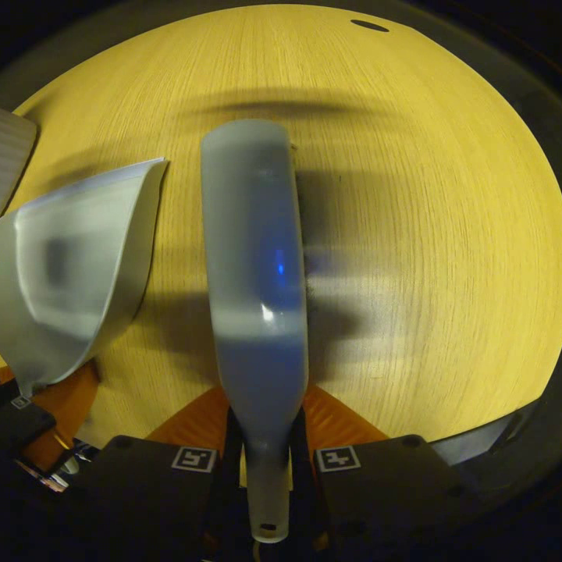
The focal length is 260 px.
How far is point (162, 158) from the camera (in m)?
0.12
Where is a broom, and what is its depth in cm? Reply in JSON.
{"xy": [254, 257], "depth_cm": 7.8}
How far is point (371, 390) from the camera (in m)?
0.13
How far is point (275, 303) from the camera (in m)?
0.08
